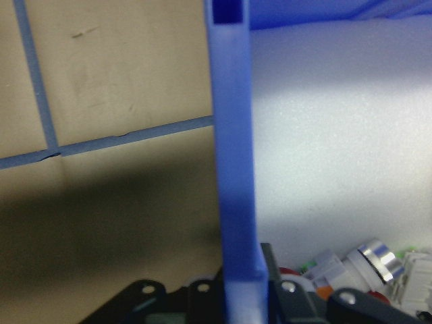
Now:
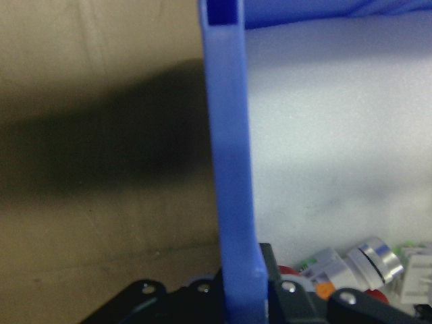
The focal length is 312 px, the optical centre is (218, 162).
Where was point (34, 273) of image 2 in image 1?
out of view
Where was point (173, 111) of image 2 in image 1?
hidden
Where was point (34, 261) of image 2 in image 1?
out of view
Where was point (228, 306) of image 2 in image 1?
moved
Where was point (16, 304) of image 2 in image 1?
out of view
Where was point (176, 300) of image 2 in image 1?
on the gripper
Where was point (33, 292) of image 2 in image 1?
out of view
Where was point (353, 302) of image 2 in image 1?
on the gripper
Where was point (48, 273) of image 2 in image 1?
out of view
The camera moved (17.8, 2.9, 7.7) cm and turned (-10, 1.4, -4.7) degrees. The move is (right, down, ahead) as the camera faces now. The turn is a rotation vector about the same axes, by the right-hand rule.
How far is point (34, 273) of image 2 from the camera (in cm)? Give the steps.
Match in image 1: out of view, so can't triangulate
Depth by eye: about 27.3 cm
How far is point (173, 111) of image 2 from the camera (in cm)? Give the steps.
Match in image 1: hidden, so can't triangulate
Depth by eye: about 25.7 cm
